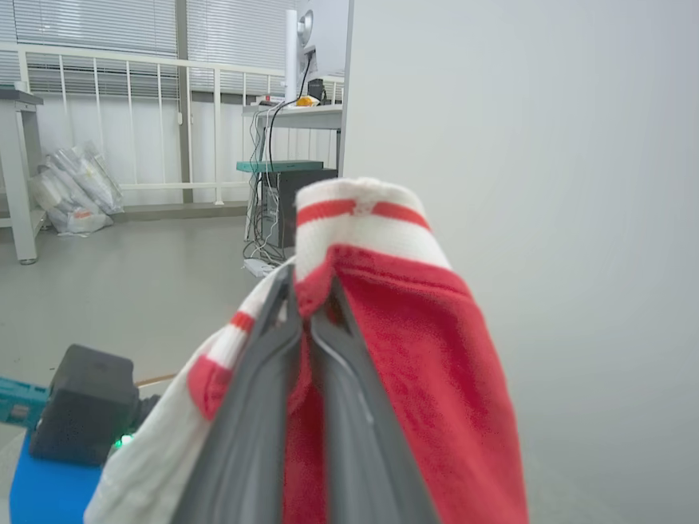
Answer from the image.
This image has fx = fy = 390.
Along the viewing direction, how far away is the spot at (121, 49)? The camera is 1.95m from the spot at (121, 49).
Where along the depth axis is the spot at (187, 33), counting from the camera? 2.07m from the camera.
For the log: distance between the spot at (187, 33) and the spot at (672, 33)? That's roughly 2.37m.
